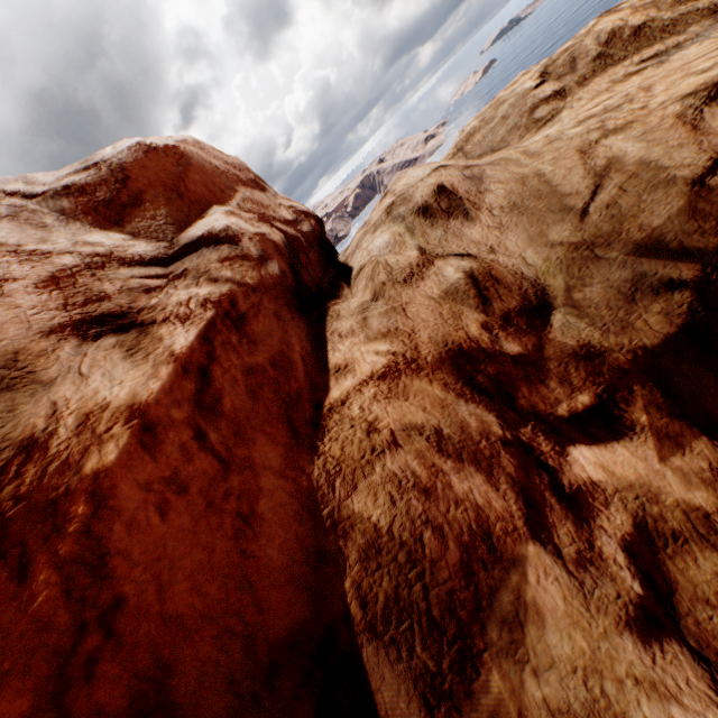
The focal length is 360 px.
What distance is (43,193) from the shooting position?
4.41 meters

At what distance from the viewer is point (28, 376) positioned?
8.60ft

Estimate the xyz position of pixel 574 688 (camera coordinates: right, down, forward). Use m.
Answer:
(1.28, 1.95, 2.13)

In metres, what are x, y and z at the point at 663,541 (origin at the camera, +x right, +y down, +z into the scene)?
(2.39, 1.43, 2.82)

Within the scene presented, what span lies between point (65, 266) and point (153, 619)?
325 cm

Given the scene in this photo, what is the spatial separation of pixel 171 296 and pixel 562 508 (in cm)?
404

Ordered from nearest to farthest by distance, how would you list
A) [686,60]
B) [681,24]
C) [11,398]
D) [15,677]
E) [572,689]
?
[15,677] → [572,689] → [11,398] → [686,60] → [681,24]

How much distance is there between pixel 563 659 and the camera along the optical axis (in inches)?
87.9

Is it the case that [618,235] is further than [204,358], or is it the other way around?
[618,235]

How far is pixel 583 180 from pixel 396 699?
5.71 metres

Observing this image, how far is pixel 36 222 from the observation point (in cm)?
402

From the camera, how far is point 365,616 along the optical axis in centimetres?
253

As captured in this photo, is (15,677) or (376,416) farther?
(376,416)

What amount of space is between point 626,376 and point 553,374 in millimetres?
638

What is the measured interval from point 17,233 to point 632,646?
641cm

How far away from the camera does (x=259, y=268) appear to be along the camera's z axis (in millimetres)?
4078

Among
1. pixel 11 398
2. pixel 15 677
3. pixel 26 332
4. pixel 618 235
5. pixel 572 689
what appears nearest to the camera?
pixel 15 677

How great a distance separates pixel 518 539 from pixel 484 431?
3.20 feet

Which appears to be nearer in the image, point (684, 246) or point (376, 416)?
point (376, 416)

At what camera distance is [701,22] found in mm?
5477

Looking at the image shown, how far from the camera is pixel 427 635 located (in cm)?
230

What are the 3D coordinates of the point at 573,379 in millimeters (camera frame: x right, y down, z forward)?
(2276, 220, 3803)

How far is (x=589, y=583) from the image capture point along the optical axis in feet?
8.55
